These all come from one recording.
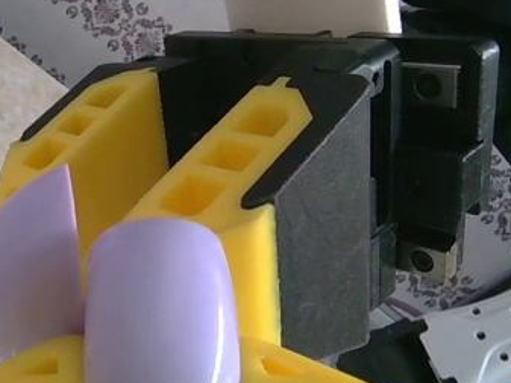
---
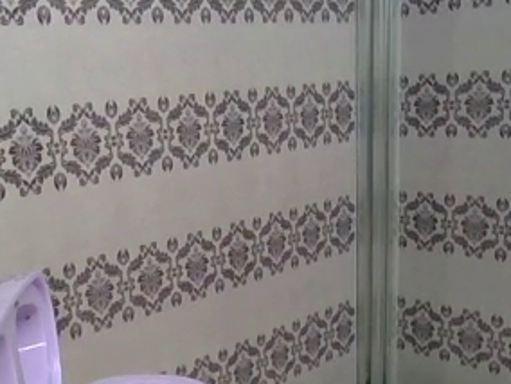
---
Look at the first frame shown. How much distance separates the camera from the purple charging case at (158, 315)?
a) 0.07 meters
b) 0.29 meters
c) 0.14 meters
a) 0.07 meters
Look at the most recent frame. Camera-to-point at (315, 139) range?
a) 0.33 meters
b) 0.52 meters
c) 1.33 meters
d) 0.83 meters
d) 0.83 meters
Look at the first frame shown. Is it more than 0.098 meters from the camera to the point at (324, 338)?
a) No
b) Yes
b) Yes
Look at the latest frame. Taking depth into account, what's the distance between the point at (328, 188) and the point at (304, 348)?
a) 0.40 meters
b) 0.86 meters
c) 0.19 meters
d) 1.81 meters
c) 0.19 meters
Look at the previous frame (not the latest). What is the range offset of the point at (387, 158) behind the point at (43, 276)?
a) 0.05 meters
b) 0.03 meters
a) 0.05 meters
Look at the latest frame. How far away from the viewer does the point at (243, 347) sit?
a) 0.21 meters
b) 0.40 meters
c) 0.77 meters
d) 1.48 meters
c) 0.77 meters
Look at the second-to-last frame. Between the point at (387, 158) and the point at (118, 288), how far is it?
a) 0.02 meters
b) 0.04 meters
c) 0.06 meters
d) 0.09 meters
d) 0.09 meters
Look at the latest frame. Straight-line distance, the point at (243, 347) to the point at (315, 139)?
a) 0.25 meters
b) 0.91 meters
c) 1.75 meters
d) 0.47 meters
a) 0.25 meters
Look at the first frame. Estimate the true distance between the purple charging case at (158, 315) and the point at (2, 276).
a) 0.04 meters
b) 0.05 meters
a) 0.04 meters
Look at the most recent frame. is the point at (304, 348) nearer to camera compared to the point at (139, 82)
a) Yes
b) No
b) No
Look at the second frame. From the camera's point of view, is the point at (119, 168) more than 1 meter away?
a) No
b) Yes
a) No
